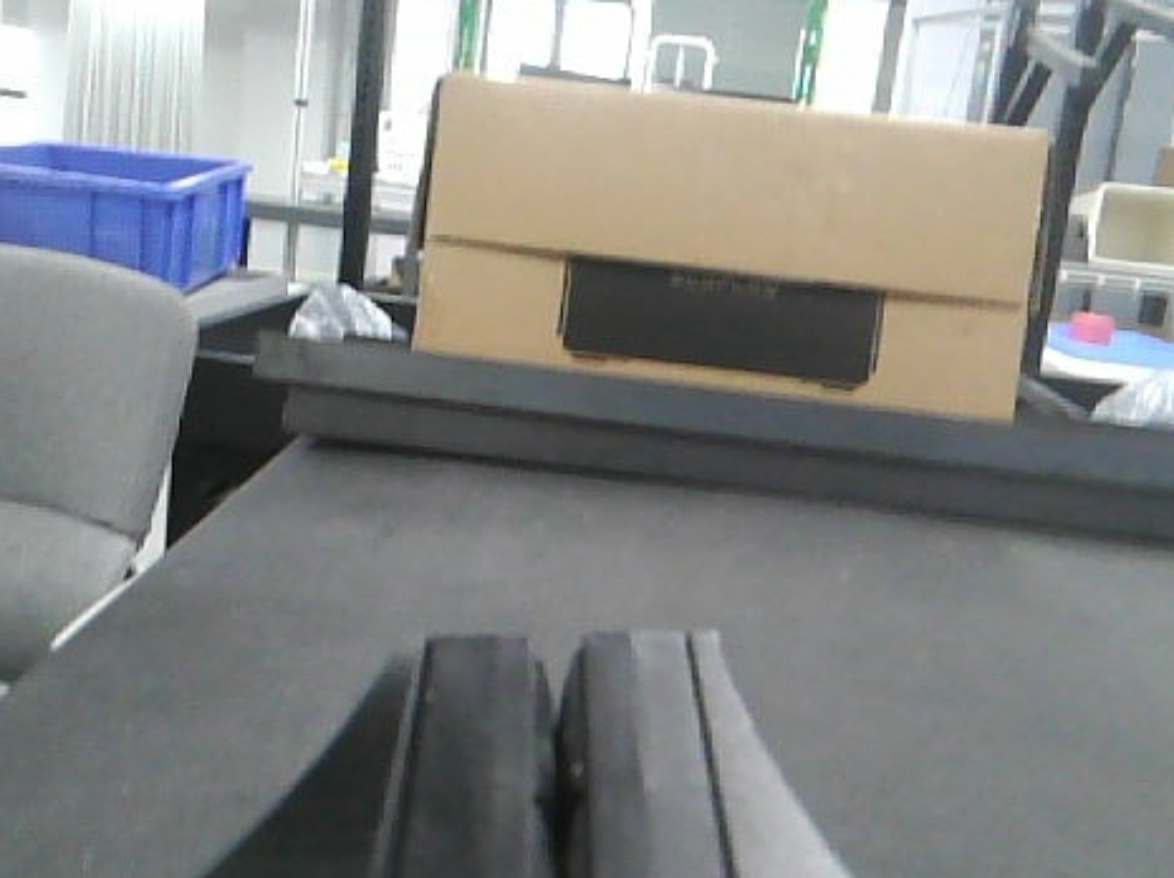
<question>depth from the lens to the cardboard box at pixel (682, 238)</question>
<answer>About 0.96 m</answer>
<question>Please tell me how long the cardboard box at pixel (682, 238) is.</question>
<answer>About 0.48 m</answer>
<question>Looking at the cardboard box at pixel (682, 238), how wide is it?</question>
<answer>About 0.22 m</answer>
